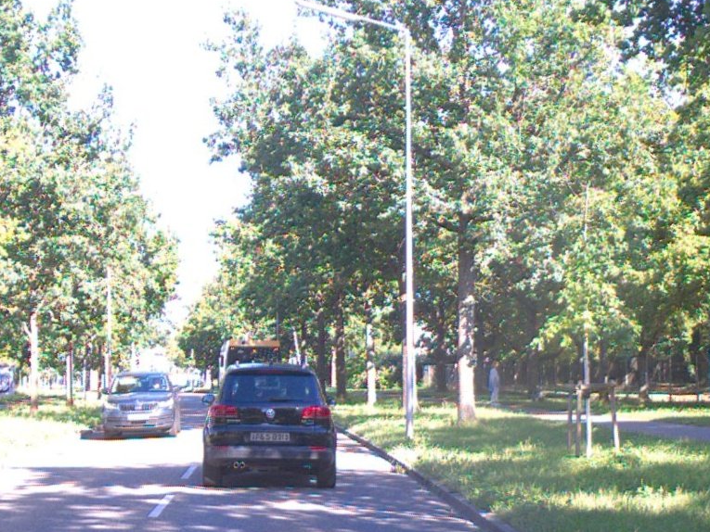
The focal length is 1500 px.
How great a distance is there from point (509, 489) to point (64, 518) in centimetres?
507

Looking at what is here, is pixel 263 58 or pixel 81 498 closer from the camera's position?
pixel 81 498

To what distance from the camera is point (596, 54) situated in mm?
33016

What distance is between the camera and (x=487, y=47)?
33.4 meters

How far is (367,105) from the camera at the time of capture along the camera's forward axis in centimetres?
3912

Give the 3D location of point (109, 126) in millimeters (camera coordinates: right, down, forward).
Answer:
(-7050, -3821, 43382)

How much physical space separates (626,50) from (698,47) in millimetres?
3201

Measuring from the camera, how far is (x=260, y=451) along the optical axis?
1928cm

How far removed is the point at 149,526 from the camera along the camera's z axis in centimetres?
1490

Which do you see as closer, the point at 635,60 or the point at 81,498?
the point at 635,60

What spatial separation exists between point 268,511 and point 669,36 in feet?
21.5

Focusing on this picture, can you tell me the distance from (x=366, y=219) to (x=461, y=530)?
24749 mm

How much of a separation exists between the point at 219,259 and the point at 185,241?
20.8ft

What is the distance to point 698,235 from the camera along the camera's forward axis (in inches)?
1833

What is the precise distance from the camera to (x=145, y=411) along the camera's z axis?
123ft

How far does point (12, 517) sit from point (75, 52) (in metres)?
27.5

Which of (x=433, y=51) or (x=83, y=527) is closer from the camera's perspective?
(x=83, y=527)

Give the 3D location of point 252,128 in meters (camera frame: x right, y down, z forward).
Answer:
(-2.48, -3.16, 36.51)

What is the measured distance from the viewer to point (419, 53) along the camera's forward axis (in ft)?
114

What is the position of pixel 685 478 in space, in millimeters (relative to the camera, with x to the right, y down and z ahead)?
(3989, 2445, 18040)

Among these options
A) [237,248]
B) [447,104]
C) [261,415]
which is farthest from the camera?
[237,248]

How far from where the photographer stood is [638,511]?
13915 millimetres

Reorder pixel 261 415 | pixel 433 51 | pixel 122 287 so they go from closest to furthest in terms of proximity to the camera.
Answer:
pixel 261 415 < pixel 433 51 < pixel 122 287
